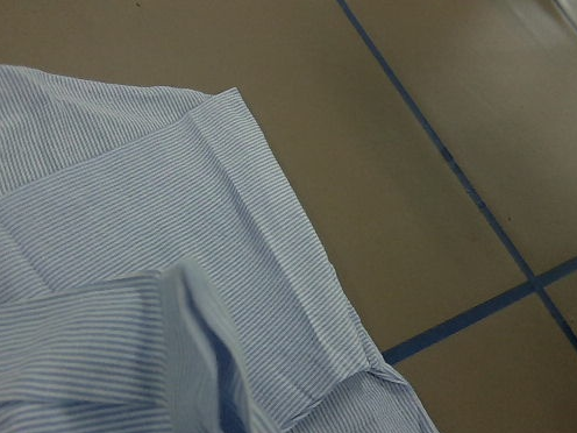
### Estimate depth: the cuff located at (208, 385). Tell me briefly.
The depth of the cuff located at (208, 385) is 20.1 centimeters.

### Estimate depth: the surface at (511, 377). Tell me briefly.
The depth of the surface at (511, 377) is 37.3 centimeters.

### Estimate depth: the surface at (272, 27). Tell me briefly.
The depth of the surface at (272, 27) is 48.1 centimeters.

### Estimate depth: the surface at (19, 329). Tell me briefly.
The depth of the surface at (19, 329) is 25.1 centimeters.

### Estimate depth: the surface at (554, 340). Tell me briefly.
The depth of the surface at (554, 340) is 41.0 centimeters.

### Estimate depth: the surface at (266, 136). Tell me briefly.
The depth of the surface at (266, 136) is 40.6 centimeters.

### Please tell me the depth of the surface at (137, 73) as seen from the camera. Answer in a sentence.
The image puts the surface at (137, 73) at a depth of 38.7 centimeters.

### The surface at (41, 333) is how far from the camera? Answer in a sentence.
The surface at (41, 333) appears at a camera distance of 24.9 centimeters.

